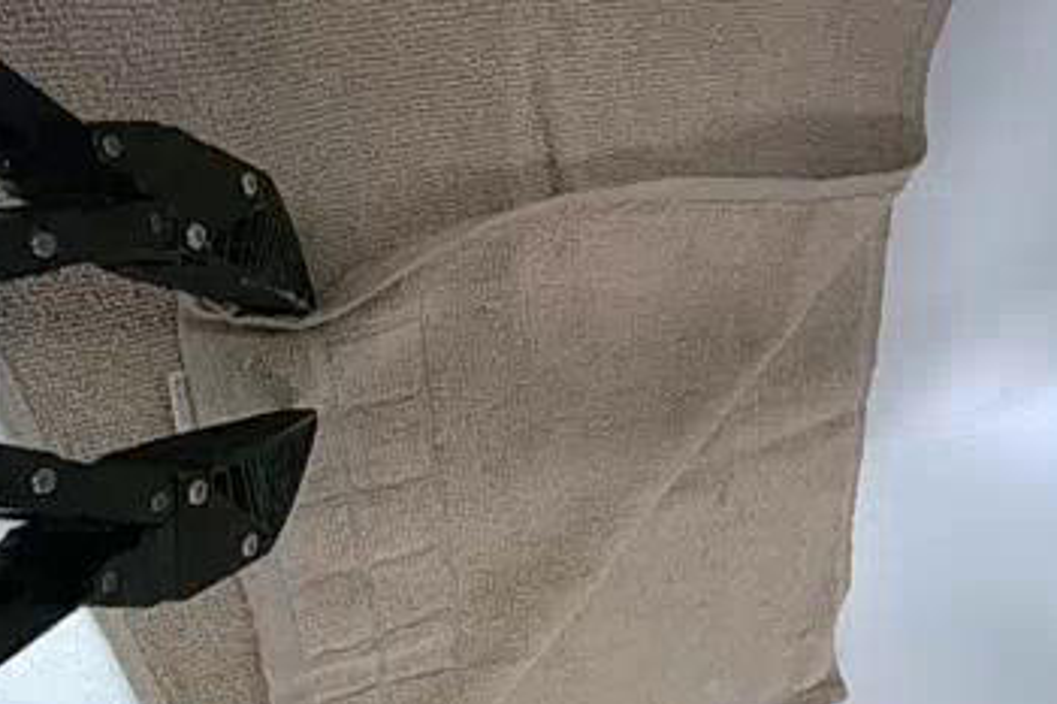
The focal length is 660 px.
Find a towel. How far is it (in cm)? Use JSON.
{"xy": [593, 179], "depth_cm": 22.8}
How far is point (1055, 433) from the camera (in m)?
0.41
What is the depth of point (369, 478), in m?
0.23
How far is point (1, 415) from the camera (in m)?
0.18
